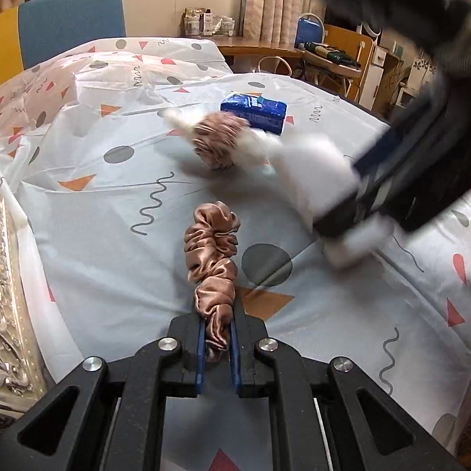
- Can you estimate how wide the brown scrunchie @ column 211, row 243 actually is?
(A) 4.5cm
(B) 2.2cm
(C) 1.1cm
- B
